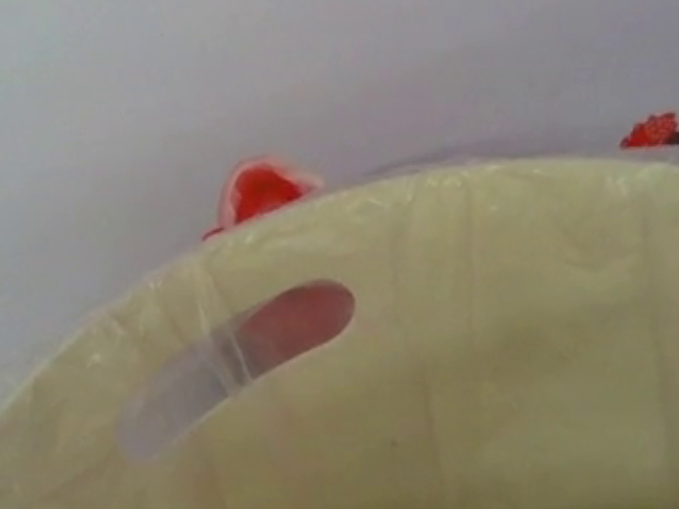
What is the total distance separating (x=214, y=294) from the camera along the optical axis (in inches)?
9.79

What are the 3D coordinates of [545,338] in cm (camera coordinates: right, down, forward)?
(7.2, 2.9, 28.0)

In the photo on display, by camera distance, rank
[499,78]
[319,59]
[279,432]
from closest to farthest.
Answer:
[279,432], [319,59], [499,78]

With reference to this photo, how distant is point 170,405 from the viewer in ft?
0.83

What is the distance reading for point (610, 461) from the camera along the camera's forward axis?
30.5 cm

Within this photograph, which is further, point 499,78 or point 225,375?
point 499,78

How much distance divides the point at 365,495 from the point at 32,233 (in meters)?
0.16

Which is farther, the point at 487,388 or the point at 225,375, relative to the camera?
the point at 487,388

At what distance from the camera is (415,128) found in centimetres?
32.9

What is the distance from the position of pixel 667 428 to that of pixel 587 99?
14.1 centimetres

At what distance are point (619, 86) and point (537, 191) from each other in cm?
12.2

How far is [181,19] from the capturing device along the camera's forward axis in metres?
0.28

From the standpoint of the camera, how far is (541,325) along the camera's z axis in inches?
10.92

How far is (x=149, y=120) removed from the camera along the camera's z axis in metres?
0.30

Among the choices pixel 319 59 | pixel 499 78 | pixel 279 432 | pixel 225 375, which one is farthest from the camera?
pixel 499 78

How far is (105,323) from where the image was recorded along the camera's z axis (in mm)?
230

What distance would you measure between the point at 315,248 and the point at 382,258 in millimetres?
23

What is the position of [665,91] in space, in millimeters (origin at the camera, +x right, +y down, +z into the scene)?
(140, -70, 349)

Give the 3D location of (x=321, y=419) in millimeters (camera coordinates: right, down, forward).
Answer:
(-6, 59, 290)

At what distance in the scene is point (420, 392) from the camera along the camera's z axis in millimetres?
298

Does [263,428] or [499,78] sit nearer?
[263,428]

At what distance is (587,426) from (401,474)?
0.245 ft

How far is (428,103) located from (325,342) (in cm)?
10.8
